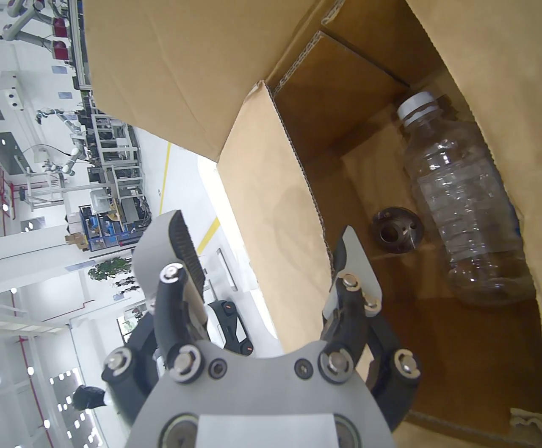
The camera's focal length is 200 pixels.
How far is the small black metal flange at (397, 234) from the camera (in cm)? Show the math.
Actual size ≈ 5.3 cm
Opposite edges: (397, 207), (397, 253)
Apparent size = 253 − 207 = 46 px
Depth = focal length × actual size ÷ apparent size = 200 × 5.3 ÷ 46 = 23.0 cm
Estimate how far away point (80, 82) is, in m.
2.32
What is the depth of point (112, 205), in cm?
467.2
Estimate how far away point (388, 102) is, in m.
0.20
